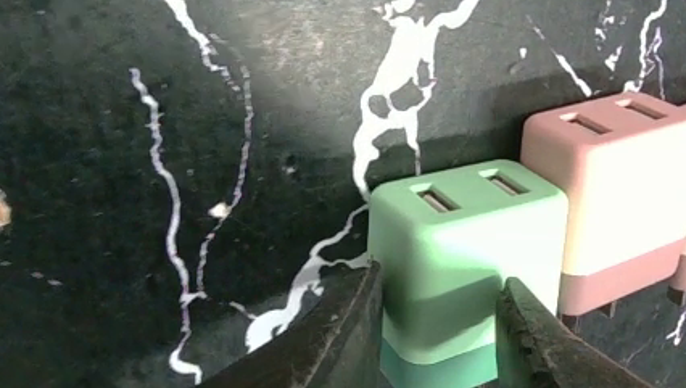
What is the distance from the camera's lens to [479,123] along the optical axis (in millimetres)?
159

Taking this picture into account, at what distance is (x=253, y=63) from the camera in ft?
0.43

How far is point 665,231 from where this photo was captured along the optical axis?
16.2 centimetres

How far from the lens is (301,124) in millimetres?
140

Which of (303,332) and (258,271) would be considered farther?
(258,271)

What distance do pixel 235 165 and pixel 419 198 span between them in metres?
0.04

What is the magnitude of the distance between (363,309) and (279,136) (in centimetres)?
4.1

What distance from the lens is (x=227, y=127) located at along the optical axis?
134 mm

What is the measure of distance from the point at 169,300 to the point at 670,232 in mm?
117

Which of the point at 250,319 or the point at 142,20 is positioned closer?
the point at 142,20

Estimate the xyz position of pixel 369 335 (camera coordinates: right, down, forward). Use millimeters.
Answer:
(5, 25, 125)

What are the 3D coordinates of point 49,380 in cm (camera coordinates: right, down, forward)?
(-5.6, 3.6, 14.2)

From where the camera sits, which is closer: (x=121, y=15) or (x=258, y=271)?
(x=121, y=15)

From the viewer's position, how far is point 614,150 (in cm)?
14.6

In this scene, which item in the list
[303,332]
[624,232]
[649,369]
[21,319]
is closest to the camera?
[303,332]

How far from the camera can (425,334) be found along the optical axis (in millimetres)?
143

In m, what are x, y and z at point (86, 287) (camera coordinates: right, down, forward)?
(-0.047, 0.017, 0.137)

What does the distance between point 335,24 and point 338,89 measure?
1.3 centimetres

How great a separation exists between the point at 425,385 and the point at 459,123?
0.06 m

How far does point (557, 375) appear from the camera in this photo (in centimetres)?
8.3

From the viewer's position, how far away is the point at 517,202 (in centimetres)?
14.2

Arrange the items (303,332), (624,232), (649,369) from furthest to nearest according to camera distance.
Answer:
(649,369), (624,232), (303,332)

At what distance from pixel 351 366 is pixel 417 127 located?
6.4 centimetres
